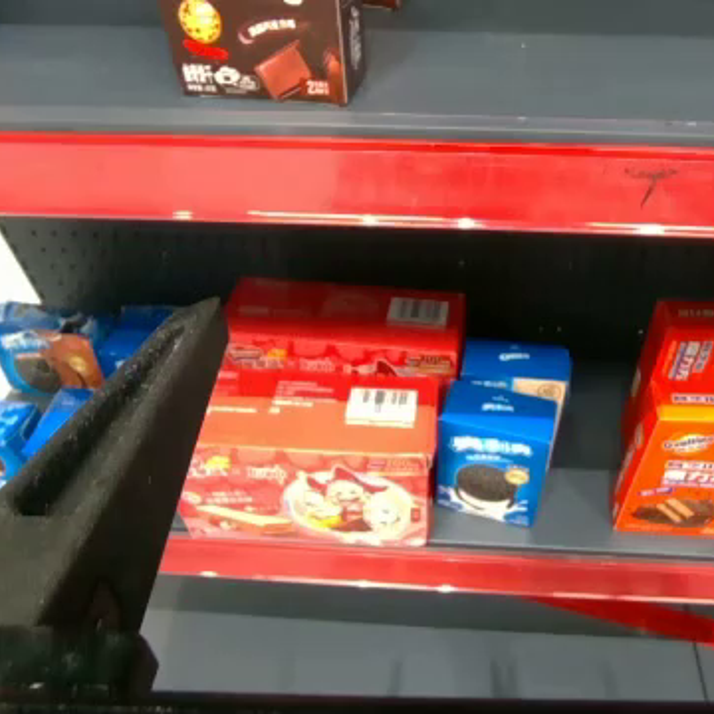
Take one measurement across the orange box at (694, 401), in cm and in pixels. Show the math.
Actual size ≈ 21.2 cm
Opposite edges: (685, 535), (702, 302)
Apparent size = √((702 − 685)² + (535 − 302)²) = 234 px
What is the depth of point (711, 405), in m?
0.491
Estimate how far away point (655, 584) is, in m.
0.611
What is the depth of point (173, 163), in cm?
31.0
